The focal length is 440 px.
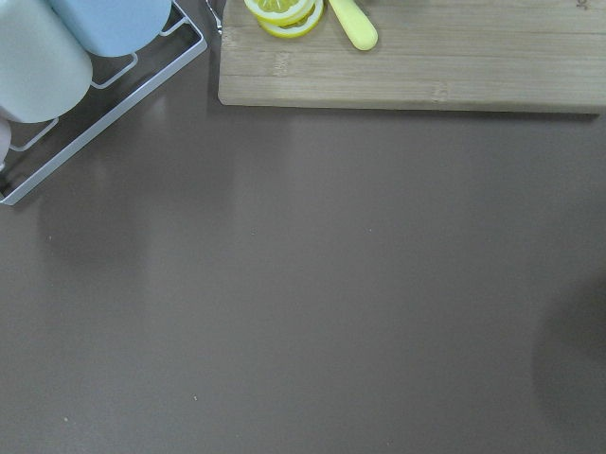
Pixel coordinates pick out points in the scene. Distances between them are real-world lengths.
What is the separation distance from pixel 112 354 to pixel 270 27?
30.5 cm

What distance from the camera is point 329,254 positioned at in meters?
0.372

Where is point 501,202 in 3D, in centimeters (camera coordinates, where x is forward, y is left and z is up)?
(37.1, -16.7, 2.3)

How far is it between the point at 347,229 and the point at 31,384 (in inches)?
11.69

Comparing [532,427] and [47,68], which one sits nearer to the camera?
[47,68]

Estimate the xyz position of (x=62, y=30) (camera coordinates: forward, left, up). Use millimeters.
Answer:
(280, 154, 127)

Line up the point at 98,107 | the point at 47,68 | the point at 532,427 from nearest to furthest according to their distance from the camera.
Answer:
1. the point at 47,68
2. the point at 532,427
3. the point at 98,107

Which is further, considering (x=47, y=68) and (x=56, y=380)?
(x=56, y=380)

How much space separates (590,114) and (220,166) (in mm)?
321

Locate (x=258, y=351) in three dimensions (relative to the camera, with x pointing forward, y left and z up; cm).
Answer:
(36.6, 3.7, -10.1)

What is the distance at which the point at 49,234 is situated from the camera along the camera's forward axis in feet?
1.257

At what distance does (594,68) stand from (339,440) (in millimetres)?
372

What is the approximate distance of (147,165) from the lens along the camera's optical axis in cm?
38.6

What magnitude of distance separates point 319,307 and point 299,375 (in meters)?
0.058

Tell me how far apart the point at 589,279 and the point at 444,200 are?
0.439 feet

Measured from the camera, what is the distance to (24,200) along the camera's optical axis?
1.270 ft

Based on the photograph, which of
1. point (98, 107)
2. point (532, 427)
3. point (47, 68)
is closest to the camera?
point (47, 68)

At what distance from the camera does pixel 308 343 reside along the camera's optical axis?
0.365m

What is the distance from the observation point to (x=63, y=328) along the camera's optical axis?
374 mm

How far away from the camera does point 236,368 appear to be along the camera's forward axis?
0.365 m

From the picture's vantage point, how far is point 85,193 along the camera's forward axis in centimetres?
38.6

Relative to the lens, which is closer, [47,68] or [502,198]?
[47,68]

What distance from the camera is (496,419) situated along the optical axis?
1.159 feet
